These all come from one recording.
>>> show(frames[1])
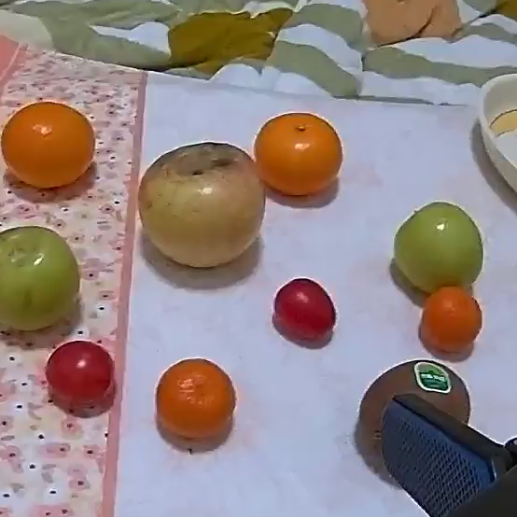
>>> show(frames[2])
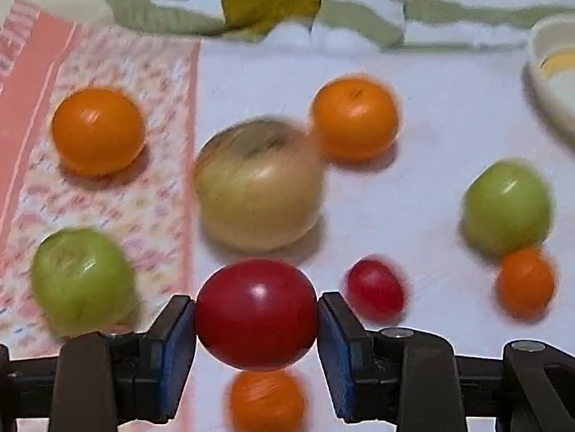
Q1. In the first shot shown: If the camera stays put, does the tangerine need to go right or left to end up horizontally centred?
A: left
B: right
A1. B

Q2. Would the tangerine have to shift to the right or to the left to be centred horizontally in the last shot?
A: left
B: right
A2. B

